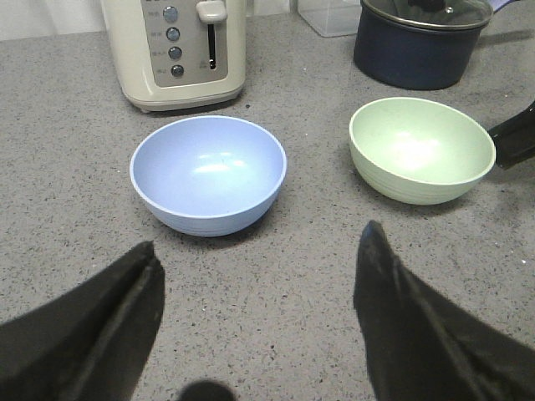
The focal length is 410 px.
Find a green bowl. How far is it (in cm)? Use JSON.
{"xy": [419, 150], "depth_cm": 44.6}
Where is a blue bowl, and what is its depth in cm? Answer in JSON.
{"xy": [206, 173], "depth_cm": 40.7}
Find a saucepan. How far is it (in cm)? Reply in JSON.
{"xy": [415, 43], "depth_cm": 51.3}
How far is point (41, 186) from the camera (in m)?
0.403
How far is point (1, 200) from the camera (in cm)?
38.8
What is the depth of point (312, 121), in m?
0.497
